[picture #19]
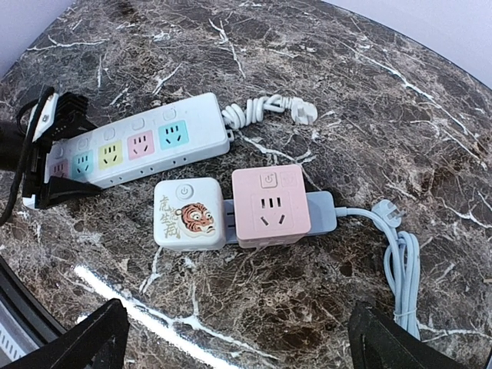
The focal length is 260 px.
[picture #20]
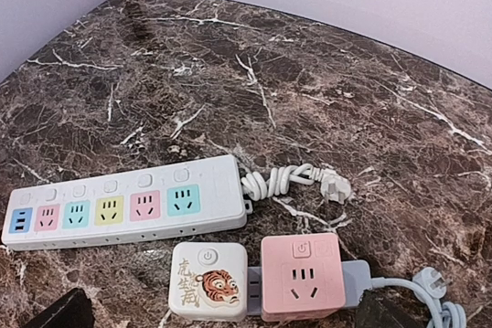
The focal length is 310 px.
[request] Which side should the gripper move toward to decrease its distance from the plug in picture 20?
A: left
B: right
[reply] B
